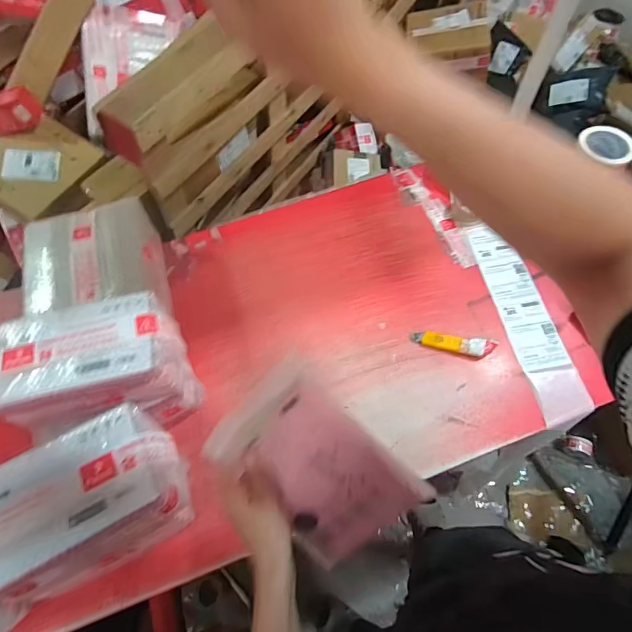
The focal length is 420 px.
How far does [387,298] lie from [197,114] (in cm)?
77.5

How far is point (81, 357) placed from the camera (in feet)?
2.067

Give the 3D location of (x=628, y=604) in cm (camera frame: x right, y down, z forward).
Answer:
(16.0, 14.7, 21.5)

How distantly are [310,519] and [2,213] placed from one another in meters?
1.529

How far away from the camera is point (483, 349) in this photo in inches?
33.57

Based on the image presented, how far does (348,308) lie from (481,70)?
160.7 centimetres

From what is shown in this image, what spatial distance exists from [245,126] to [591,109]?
1700 millimetres

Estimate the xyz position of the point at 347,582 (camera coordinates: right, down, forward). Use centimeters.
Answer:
(10.6, 89.3, 140.8)

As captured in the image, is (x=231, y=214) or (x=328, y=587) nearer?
(x=328, y=587)

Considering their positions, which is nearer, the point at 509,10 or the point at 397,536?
the point at 397,536

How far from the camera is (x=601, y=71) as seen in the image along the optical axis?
2089 mm

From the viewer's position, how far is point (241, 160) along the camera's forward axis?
156.1cm

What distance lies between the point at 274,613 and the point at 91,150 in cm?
147.0

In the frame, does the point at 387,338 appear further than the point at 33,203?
No

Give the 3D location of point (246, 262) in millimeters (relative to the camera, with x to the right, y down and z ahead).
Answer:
(-168, -130, 1012)

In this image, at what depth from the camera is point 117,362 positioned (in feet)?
2.073

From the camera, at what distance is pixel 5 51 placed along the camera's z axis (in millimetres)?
1557

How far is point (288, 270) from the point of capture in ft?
3.294

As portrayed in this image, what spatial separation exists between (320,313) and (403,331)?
0.185 meters

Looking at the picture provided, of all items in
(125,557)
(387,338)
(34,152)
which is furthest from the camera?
(34,152)

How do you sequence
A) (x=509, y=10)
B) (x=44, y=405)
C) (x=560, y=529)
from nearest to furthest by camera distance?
(x=44, y=405), (x=560, y=529), (x=509, y=10)

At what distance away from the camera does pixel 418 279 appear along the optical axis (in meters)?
0.968

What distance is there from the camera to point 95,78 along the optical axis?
141.0cm
